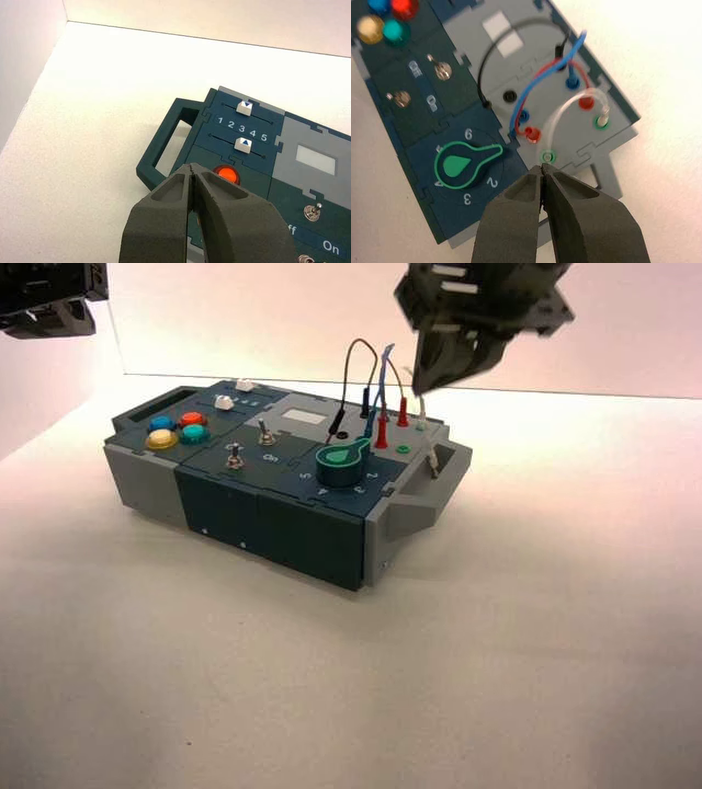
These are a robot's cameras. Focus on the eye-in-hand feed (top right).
Is the separation between the surface at 612,27 and the camera under 40 cm? Return JSON.
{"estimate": true}
Between the surface at 631,147 and the knob at 461,165, what's closest to the camera? Return JSON.
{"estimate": "knob at 461,165"}
The surface at 473,71 — depth, in cm? Round it. Return JSON.
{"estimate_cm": 24}
So how far away from us is the surface at 574,67 in this picture, in cm? Round it. Return JSON.
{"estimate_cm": 22}
Work out whether the surface at 450,99 or the surface at 666,51 is the more distant one. Return JSON.
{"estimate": "surface at 666,51"}
I'm wondering how far the knob at 461,165 is from the surface at 612,27. Measure in cm. Round it. Return JSON.
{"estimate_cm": 25}
What's the range from the camera to the surface at 513,15, in cm? Round it. Return JSON.
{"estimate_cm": 24}
